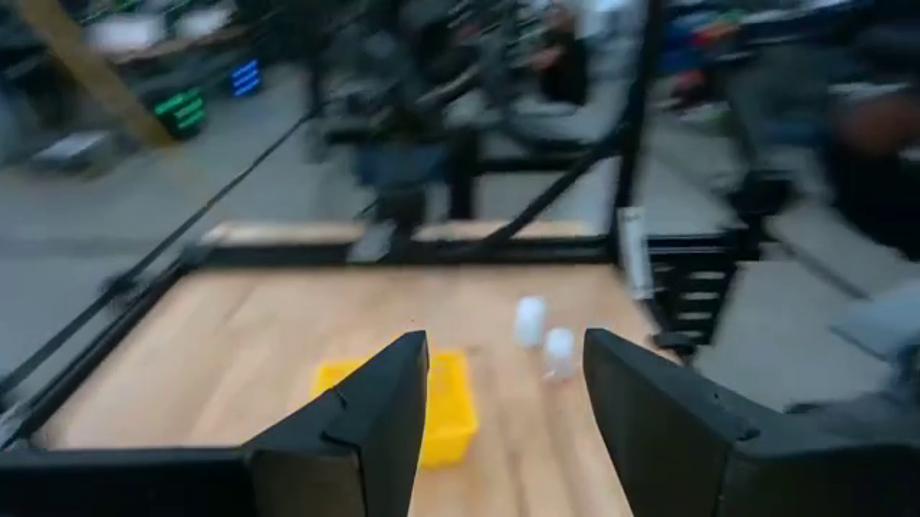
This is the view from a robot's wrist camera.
the yellow tray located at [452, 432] ahead of fingertips along the gripper's axis: 0.250 meters
the yellow tray in-plane TCP correction: left 0.022 meters, then down 0.236 meters
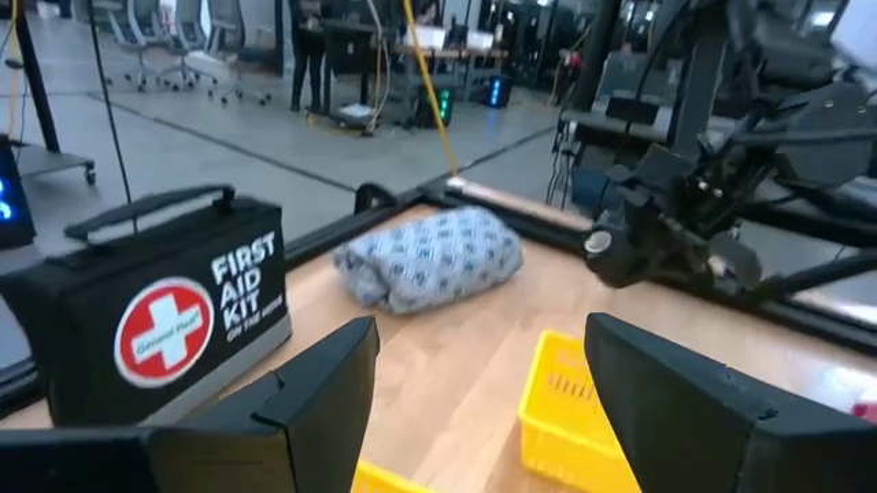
the small yellow tray located at [570, 449] ahead of fingertips along the gripper's axis: 0.136 meters
the small yellow tray located at [570, 449] in-plane TCP correction: right 0.075 meters, then down 0.170 meters
